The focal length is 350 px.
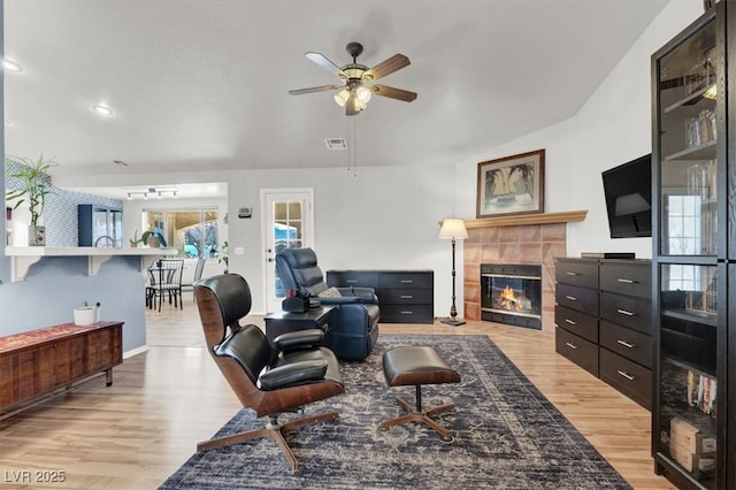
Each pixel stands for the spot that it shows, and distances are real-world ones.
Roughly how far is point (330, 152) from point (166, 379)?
3.62 meters

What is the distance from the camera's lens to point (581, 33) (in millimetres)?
2986

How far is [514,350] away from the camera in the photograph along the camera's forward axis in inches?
151

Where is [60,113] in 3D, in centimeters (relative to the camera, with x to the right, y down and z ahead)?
(-381, -163, 436)

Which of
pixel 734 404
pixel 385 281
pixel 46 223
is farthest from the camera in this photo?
pixel 46 223

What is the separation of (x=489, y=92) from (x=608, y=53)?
1081 mm

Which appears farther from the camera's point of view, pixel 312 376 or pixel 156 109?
pixel 156 109

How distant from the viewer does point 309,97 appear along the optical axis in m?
4.06

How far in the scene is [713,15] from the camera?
4.87 feet

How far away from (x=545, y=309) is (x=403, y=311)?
6.31 ft

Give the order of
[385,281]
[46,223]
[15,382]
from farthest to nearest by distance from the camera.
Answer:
[46,223] > [385,281] > [15,382]

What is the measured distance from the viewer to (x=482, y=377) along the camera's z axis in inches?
118

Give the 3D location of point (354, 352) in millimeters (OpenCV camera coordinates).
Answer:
(-129, 1048, 3428)

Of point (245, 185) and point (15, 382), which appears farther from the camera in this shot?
point (245, 185)

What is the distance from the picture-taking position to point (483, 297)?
5355 millimetres

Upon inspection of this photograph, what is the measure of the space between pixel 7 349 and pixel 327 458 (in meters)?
2.09

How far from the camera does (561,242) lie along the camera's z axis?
4.49m

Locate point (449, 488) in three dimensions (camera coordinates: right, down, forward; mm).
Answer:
(378, 1133, 1639)

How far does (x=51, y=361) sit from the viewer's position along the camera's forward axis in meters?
2.45

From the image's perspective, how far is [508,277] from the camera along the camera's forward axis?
16.7ft

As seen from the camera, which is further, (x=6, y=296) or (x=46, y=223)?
(x=46, y=223)

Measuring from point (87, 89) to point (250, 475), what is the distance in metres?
4.36

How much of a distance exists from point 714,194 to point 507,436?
1631mm
